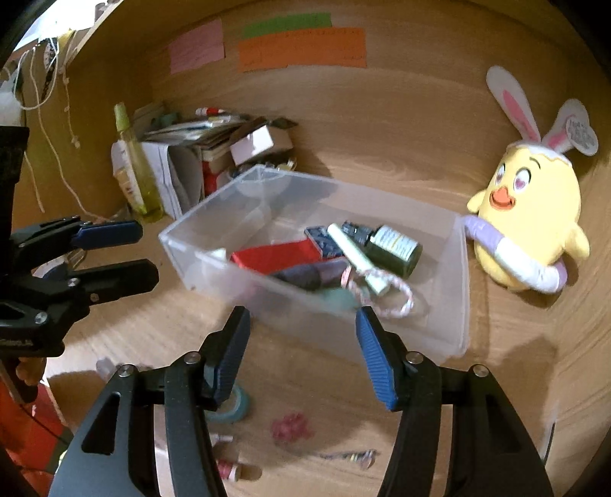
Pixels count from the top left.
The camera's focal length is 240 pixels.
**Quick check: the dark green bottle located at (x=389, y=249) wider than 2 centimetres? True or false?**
True.

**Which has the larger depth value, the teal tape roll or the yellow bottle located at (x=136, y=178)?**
The yellow bottle.

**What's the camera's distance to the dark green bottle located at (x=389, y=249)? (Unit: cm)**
~22.3 centimetres.

